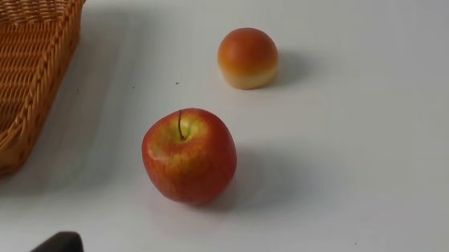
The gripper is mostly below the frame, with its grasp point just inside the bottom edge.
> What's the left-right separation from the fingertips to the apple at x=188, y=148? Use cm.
left 5.8 cm
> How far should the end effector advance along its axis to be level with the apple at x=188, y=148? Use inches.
10.0 in
